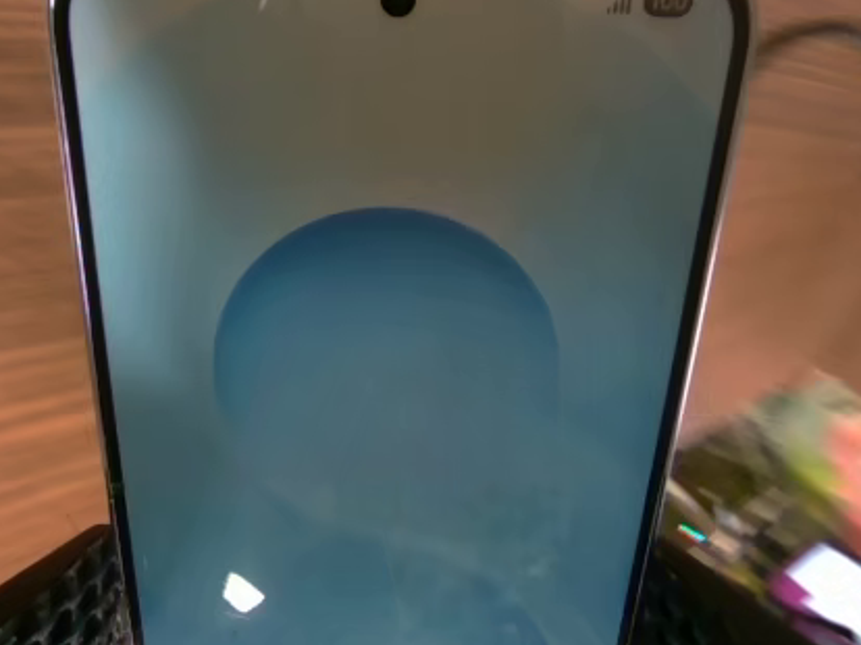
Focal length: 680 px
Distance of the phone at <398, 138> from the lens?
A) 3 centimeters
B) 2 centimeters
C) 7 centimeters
C
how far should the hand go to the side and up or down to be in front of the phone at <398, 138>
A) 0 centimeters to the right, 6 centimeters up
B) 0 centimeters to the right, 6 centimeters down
A
